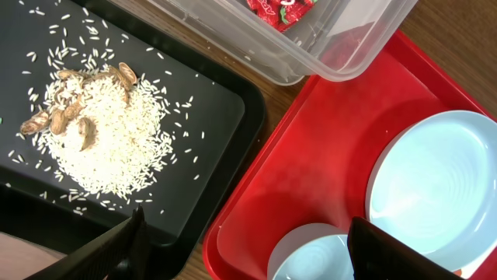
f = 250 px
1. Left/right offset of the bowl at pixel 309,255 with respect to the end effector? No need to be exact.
Right by 66 mm.
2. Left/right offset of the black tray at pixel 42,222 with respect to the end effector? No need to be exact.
Left by 170 mm.
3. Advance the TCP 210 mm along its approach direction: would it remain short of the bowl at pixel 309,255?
No.
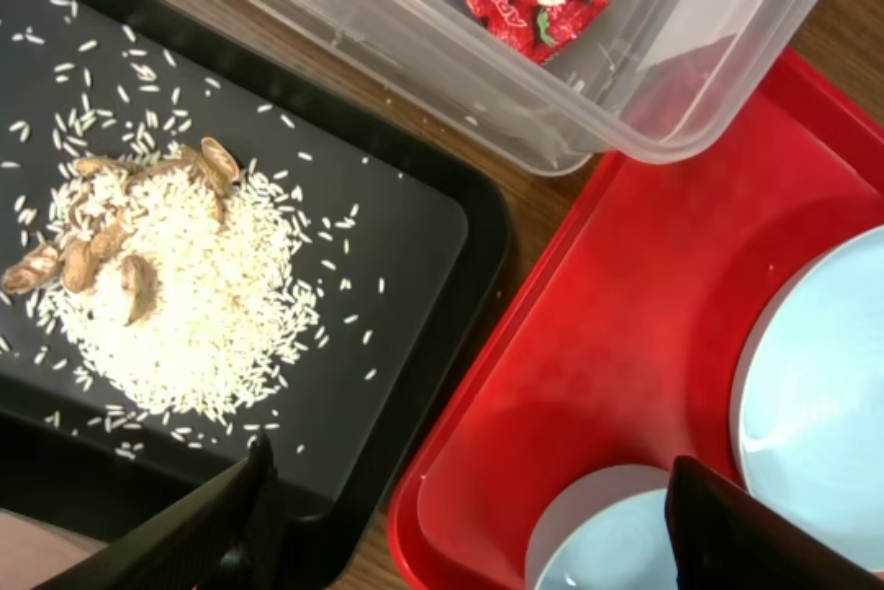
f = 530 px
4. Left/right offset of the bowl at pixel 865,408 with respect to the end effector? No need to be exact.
Right by 210 mm.
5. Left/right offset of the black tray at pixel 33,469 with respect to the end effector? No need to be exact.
Left by 174 mm.
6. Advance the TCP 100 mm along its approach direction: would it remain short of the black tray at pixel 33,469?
No.
